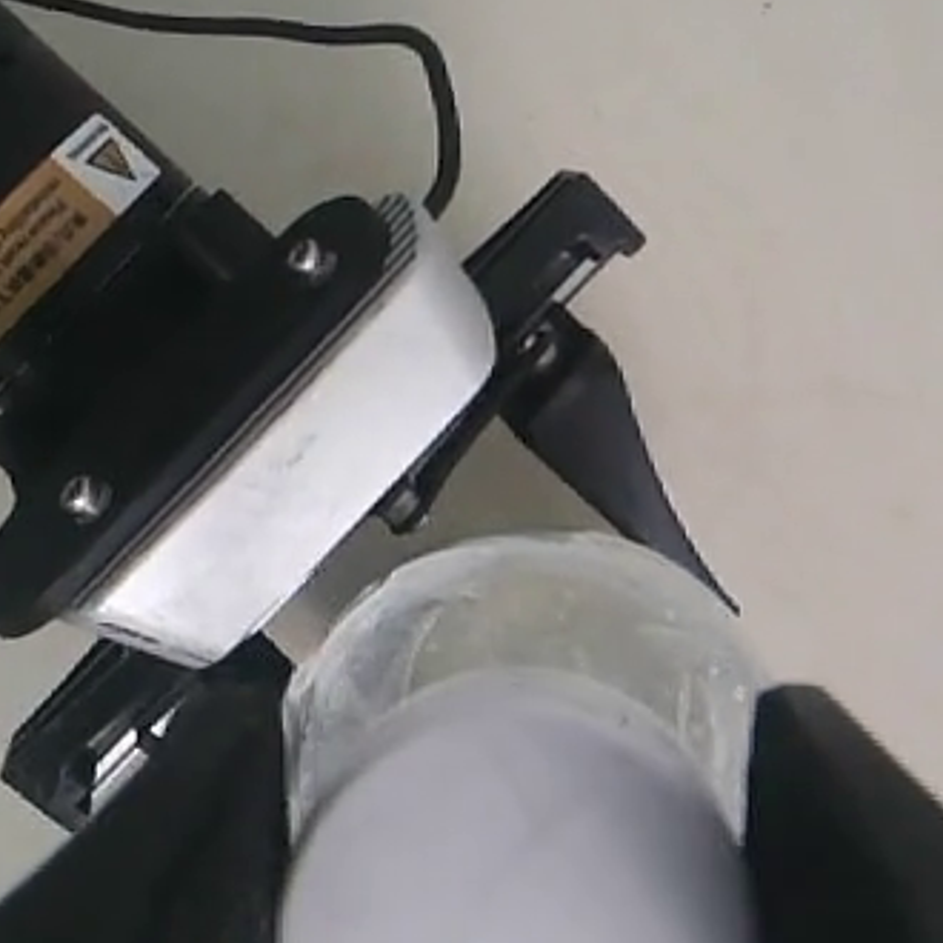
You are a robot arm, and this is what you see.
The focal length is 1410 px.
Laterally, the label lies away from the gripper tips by 72 mm left.
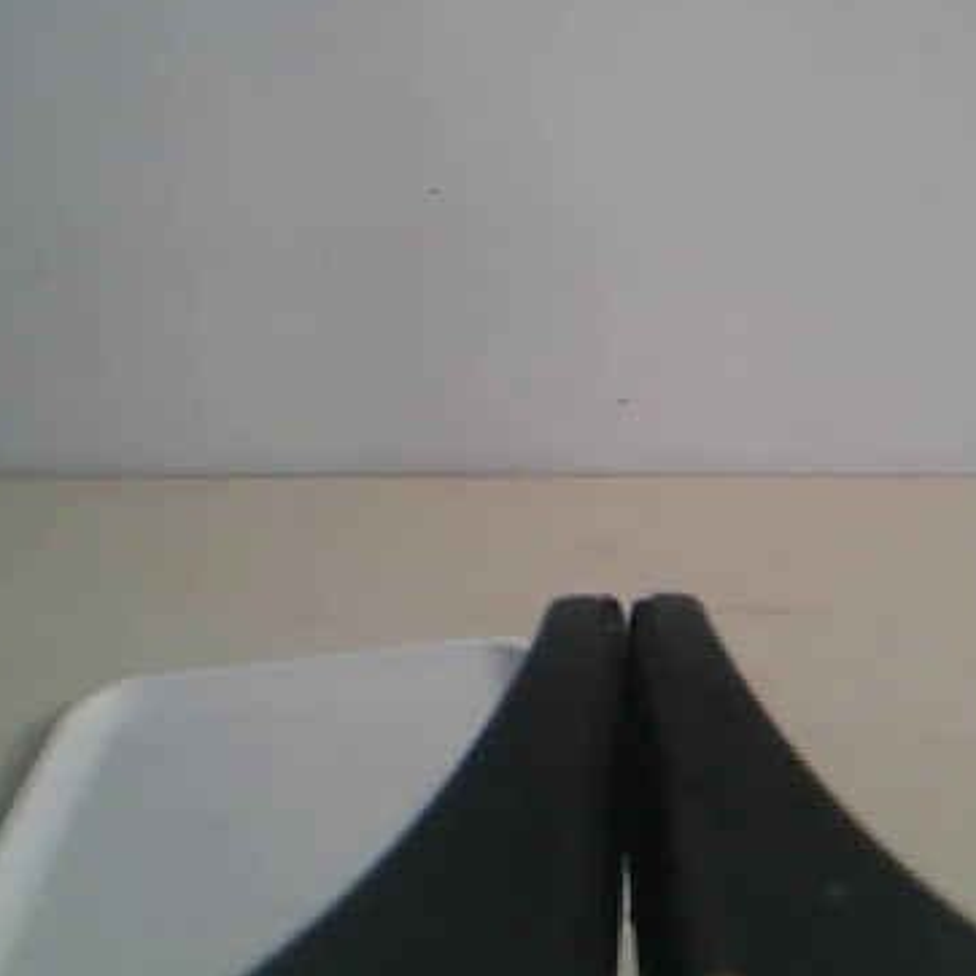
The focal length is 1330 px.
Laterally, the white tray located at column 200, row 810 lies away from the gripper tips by 147 mm left.
